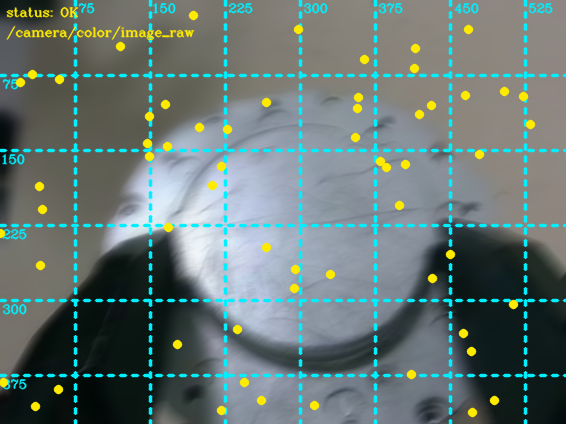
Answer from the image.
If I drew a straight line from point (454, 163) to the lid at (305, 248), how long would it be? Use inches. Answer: The direct distance between point (454, 163) and the lid at (305, 248) works out to 1.6 inches.
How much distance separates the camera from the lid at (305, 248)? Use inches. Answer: The image puts the lid at (305, 248) at a depth of 3.8 inches.
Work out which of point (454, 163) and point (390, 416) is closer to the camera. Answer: For point (454, 163) versus point (390, 416), closer to the camera is point (390, 416).
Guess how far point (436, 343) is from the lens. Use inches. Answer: The range from the camera to point (436, 343) is 3.6 inches.
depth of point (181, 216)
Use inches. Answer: The range from the camera to point (181, 216) is 3.9 inches.
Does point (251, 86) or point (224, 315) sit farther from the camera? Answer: Comparing point (251, 86) with point (224, 315), the object at greater depth is point (251, 86).
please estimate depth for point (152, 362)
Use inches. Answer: The camera is separated from point (152, 362) by 3.2 inches.
